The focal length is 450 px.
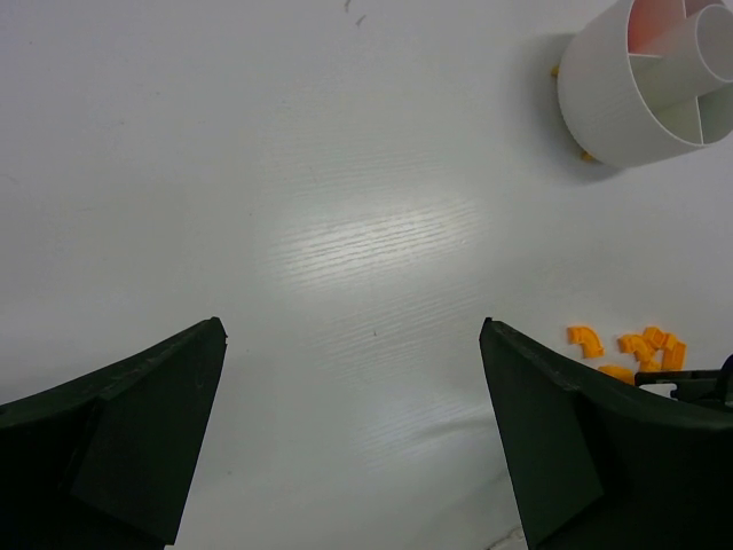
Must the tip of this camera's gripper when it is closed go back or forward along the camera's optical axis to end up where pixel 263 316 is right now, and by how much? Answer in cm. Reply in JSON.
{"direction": "forward", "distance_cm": 17.9}

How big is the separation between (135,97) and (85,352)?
6.91 inches

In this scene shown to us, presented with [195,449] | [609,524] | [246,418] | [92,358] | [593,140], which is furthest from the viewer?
[593,140]

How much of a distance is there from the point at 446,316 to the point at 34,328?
0.293m

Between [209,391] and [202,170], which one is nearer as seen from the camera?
[209,391]

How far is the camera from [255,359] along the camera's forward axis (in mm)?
324

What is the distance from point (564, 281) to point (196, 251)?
32.8 centimetres

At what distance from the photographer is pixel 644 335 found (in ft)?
1.508

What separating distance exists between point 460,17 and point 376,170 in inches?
6.74

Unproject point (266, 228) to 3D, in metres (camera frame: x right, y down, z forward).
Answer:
(-0.078, -0.035, 0.333)

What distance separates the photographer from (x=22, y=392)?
275mm

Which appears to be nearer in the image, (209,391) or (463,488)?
(209,391)

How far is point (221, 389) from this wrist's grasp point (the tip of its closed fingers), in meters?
0.202

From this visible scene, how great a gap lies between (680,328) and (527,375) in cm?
47.5

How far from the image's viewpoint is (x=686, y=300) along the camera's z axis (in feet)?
1.586

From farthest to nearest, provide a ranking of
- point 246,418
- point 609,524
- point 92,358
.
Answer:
point 246,418
point 92,358
point 609,524

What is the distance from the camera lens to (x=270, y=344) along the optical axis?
329mm

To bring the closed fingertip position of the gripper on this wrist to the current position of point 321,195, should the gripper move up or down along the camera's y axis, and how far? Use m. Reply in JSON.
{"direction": "up", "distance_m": 0.081}

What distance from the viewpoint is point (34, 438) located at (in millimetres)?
66

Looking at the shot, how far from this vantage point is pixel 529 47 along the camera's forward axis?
0.429 meters

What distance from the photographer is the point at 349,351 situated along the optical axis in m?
0.349

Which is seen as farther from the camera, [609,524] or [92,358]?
[92,358]

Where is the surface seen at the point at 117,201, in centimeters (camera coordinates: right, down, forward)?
(-17.1, -5.0, 30.0)

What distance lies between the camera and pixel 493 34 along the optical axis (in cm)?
41.5

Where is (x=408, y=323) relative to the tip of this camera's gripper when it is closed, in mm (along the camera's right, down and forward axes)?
(37, 21, 218)

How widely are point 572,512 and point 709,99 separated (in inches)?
18.11

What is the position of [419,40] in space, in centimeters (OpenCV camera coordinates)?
(4.2, -20.4, 38.8)
